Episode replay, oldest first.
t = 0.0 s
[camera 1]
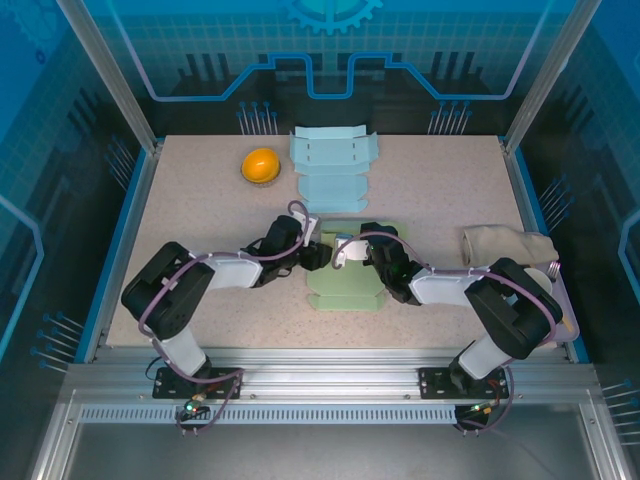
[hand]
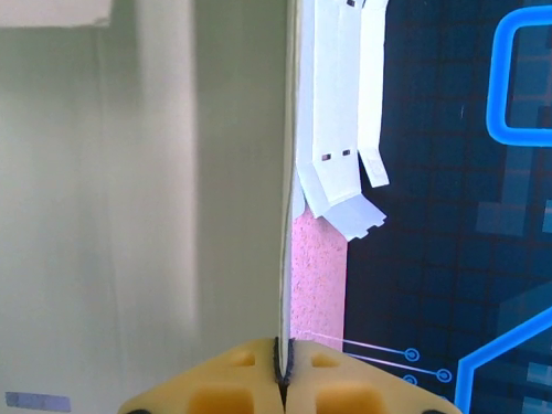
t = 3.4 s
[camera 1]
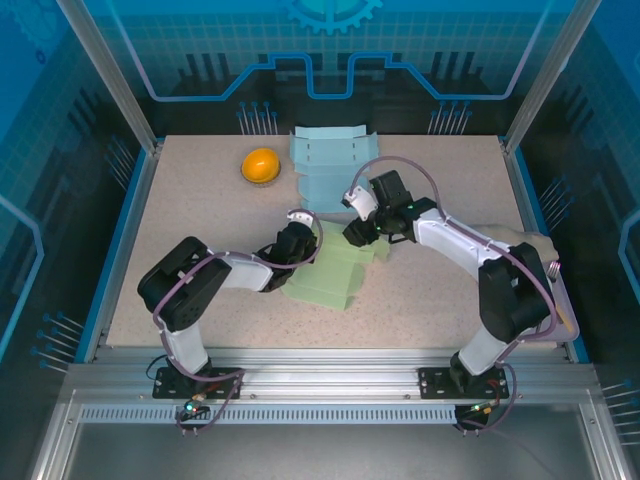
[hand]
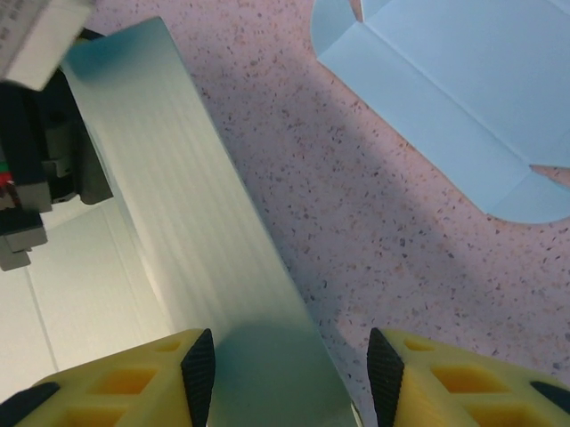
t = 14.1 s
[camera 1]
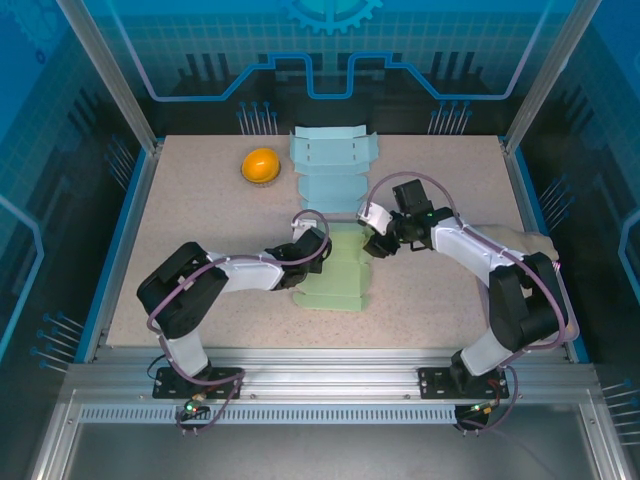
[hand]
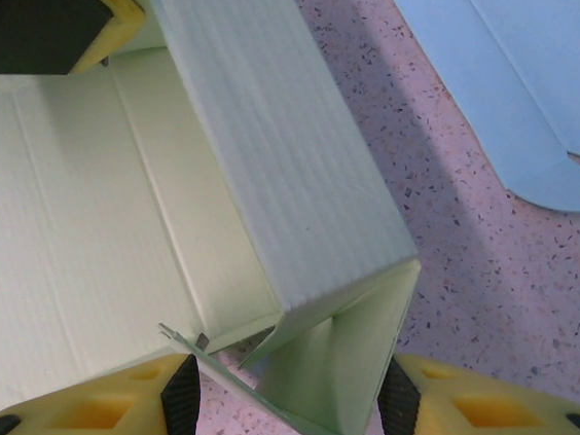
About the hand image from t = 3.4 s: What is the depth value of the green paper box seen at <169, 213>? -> roughly 0.11 m
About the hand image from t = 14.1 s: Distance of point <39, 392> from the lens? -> roughly 0.17 m
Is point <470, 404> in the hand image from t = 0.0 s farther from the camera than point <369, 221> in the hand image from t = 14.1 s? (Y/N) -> Y
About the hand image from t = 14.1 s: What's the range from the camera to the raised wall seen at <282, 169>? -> roughly 0.09 m
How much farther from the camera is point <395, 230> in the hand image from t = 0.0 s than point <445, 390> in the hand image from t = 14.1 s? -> 0.44 m
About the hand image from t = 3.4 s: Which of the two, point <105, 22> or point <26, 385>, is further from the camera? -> point <105, 22>
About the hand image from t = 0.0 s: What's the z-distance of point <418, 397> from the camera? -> roughly 0.07 m
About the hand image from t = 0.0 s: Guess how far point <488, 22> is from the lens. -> roughly 0.43 m
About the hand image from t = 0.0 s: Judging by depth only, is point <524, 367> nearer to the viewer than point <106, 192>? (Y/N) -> N
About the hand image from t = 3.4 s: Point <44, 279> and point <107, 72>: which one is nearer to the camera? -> point <107, 72>
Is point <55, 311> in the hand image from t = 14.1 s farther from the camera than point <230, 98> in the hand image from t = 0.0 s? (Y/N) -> Y
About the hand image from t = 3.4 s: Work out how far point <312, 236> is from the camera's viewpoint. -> roughly 0.21 m
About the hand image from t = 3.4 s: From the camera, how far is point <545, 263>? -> roughly 0.20 m
